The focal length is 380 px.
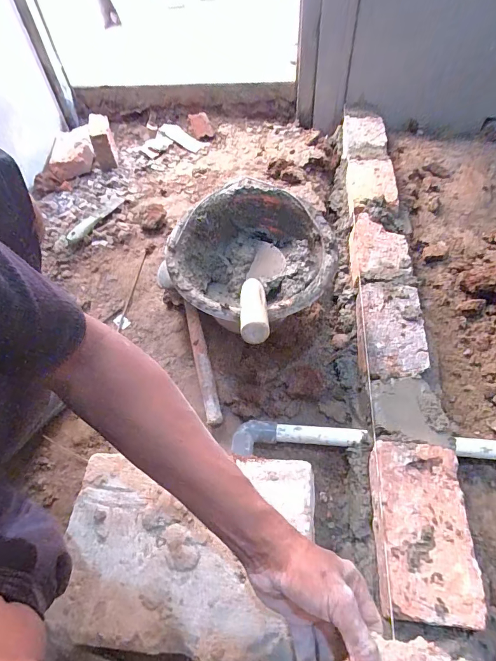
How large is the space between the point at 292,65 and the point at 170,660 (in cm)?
144.8

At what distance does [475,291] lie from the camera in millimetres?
699

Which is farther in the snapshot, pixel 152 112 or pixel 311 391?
pixel 152 112

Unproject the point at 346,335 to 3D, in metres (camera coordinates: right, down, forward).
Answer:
(0.180, 0.009, 0.687)

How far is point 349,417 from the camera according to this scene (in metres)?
0.60

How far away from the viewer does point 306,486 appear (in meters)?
0.43

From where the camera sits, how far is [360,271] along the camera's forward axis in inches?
28.07

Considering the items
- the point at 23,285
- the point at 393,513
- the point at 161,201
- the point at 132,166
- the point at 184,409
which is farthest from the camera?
the point at 132,166

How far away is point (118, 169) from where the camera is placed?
1066 millimetres

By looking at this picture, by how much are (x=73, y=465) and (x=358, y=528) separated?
0.43 m

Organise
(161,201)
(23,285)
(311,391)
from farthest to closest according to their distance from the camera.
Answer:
(161,201)
(311,391)
(23,285)

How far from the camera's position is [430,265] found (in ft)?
2.54

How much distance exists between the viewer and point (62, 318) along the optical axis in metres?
0.28

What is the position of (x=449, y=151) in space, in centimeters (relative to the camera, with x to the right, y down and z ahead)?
(52.7, -46.9, 98.2)

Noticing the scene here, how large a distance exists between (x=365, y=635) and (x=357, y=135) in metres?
1.06

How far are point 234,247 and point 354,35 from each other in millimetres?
611

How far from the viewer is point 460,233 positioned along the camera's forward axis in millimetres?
822

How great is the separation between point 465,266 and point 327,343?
1.112 feet

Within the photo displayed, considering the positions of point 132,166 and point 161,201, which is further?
point 132,166

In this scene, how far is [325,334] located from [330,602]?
0.47 metres

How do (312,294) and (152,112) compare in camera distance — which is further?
(152,112)

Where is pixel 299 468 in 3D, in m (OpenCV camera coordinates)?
(0.061, 0.165, 0.446)

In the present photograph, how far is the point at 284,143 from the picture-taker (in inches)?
41.27
